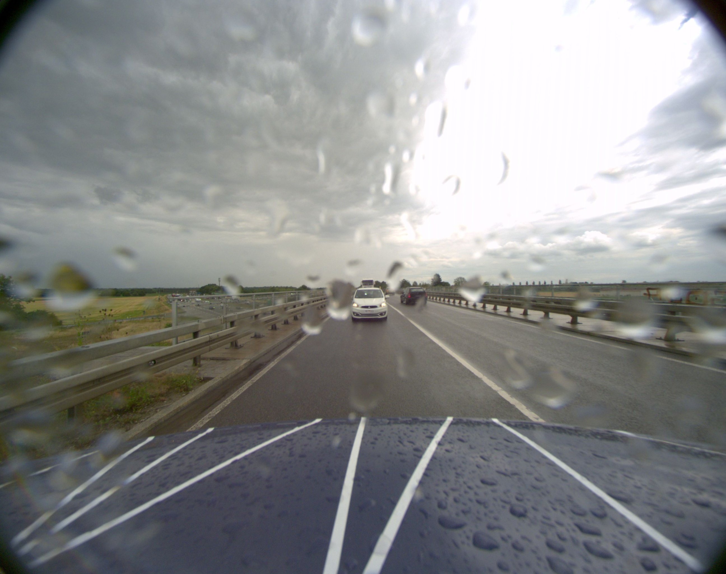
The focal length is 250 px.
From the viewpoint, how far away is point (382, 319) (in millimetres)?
12264

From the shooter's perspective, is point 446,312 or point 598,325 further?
point 446,312

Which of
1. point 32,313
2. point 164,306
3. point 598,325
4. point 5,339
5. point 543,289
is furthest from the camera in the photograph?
point 32,313

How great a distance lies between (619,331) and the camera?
7.50 m

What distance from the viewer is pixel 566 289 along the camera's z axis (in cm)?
1299

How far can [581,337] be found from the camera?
285 inches

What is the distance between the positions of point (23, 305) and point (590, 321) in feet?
339

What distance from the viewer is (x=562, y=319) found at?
33.8 ft

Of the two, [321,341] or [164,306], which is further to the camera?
[321,341]

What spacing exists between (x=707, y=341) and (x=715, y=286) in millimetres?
4291

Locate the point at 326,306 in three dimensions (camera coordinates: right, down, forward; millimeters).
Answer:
(-2893, 1297, 19505)

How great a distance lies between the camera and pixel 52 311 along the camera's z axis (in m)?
67.5

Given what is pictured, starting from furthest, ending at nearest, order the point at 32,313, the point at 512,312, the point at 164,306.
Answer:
1. the point at 32,313
2. the point at 512,312
3. the point at 164,306

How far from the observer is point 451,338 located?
7666mm

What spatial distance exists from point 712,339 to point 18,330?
94.2m

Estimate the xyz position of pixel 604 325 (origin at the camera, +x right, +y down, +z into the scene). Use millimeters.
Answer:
(8019, 1188, 8503)

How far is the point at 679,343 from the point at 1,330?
4172 inches

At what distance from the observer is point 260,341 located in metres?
7.44

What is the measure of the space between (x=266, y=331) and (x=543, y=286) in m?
15.1

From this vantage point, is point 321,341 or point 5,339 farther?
point 5,339

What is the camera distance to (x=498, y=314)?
1244 cm

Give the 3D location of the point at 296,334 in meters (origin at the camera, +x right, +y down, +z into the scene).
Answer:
(-2.32, 1.51, 8.70)

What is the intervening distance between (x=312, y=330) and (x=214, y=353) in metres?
5.11
